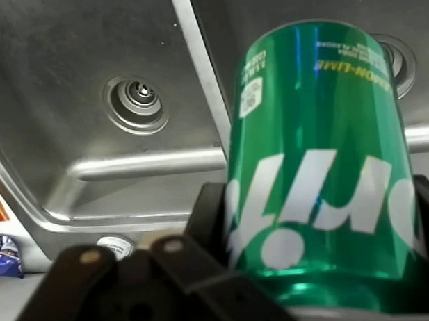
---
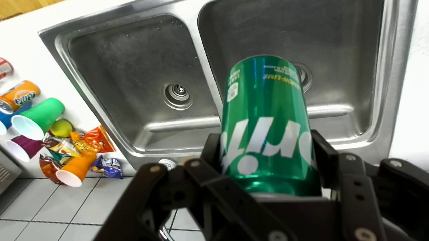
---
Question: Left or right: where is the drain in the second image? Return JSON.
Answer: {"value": "right"}

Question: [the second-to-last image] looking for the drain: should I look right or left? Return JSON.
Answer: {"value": "right"}

